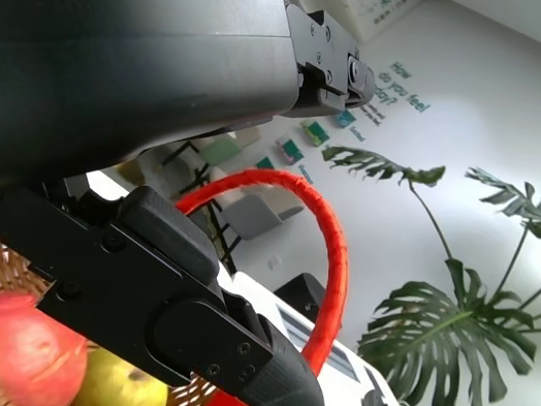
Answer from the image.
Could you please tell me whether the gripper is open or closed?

The gripper is open.

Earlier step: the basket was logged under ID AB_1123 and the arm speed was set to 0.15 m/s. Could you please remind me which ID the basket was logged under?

The basket was logged under ID AB_1123.

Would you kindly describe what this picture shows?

A black robot gripper is beside a curved red handle and a wicker basket holding red and yellow fruit, with a large leafy green plant and a pale wall in the background.

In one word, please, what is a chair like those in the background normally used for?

Sitting

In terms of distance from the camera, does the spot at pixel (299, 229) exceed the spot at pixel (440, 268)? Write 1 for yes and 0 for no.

1

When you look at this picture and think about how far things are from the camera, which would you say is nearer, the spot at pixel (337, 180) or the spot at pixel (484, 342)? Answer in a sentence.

The spot at pixel (484, 342) is nearer the lens.

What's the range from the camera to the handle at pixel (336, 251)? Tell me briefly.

About 0.18m.

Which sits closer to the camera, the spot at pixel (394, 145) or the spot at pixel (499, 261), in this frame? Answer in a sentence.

The spot at pixel (499, 261) is closer to the camera.

